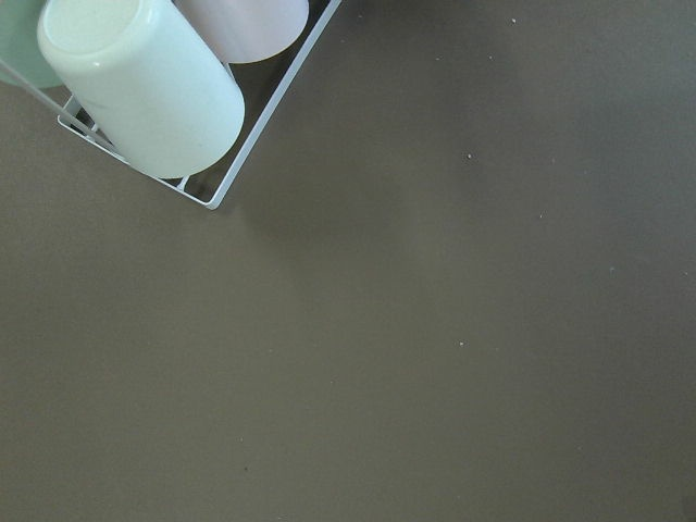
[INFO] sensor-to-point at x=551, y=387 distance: 33.7 centimeters
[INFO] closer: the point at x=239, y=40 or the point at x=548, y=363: the point at x=239, y=40
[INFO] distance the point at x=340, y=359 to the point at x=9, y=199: 26.7 centimeters
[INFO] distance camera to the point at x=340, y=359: 34.4 centimeters
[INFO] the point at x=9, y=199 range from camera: 36.6 centimeters
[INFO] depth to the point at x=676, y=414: 33.2 centimeters
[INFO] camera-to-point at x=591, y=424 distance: 33.3 centimeters
